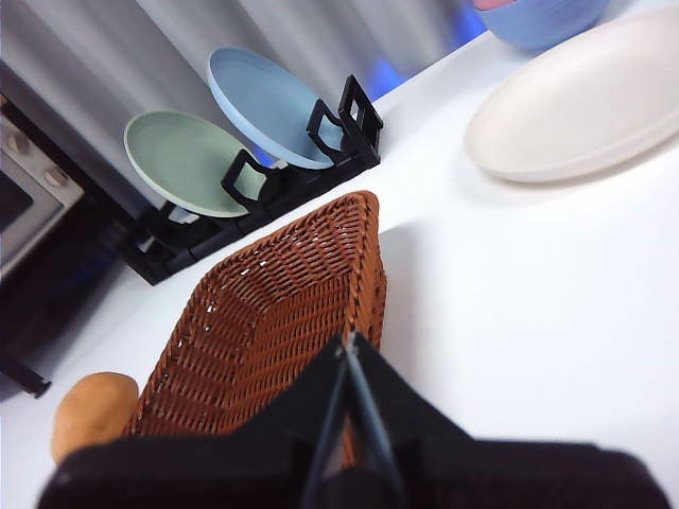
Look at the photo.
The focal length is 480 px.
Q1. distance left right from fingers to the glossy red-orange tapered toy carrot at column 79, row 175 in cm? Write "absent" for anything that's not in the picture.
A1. absent

Q2. is the potato at column 93, row 415 left of the jaws
Yes or no? Write "absent" for anything that's not in the picture.
A2. Yes.

Q3. what correction lines the end effector up with the cream plate at column 573, row 101? horizontal and vertical
Report lengths in cm. Write "absent" for anything that's not in the picture.
A3. Right: 19.5 cm, up: 4.4 cm.

